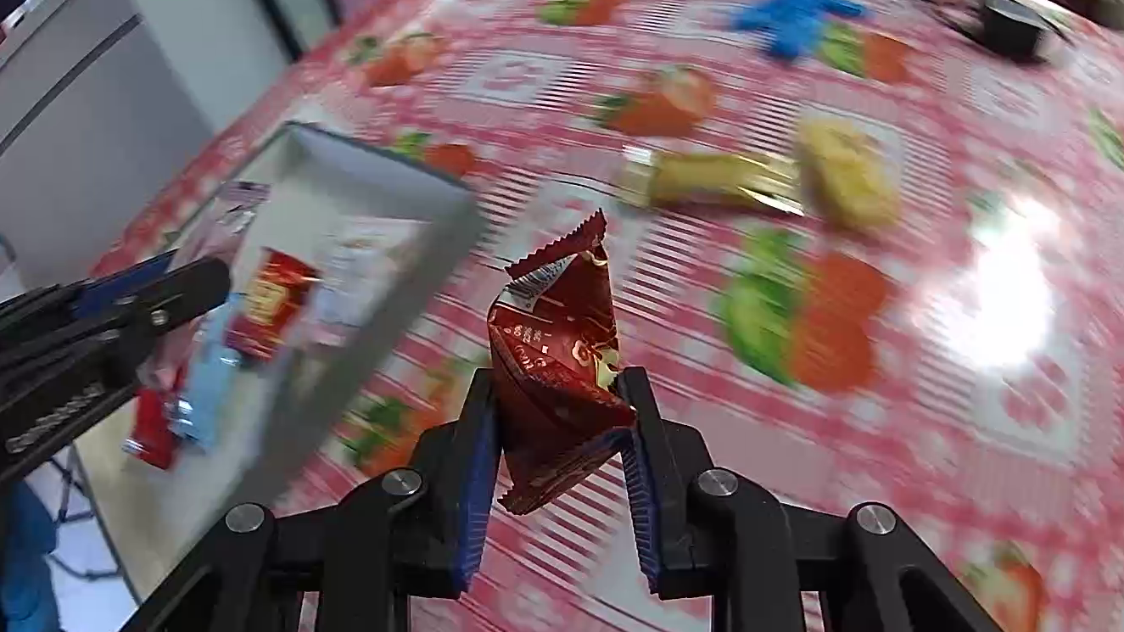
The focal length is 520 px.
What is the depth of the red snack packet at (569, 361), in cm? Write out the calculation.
Physical span ~ 2.6 cm
Edges: (493, 367), (617, 358)
Span in the image = sqrt((617 - 493)**2 + (367 - 358)**2) = 124 px
Depth = focal length * physical span / span in the image = 520 * 2.6 / 124 = 10.9 cm
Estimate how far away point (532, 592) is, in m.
0.168
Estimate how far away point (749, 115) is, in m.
0.306
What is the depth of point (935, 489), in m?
0.153
